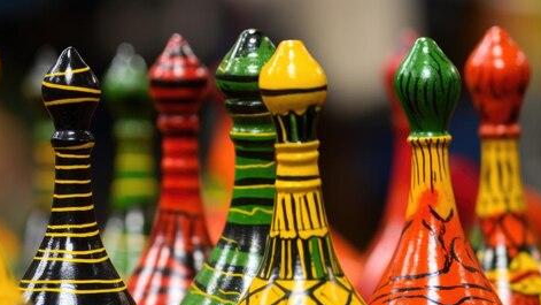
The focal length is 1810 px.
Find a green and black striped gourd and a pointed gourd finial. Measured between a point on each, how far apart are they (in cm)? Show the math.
Green and black striped gourd: pixel (231, 244), depth ≈ 92.5 cm
Pointed gourd finial: pixel (497, 83), depth ≈ 97.8 cm
Difference in the image plane ≈ 16.7 cm
Depth difference = 97.8 - 92.5 = 5.3 cm
Distance = √(difference in the image plane² + depth difference²) = √(16.7² + 5.3²) = 17.5 cm
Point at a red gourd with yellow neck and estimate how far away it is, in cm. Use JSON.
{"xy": [442, 287], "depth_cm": 89.8}
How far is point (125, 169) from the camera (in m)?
1.126
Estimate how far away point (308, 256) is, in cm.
85.4
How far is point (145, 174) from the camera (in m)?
1.128
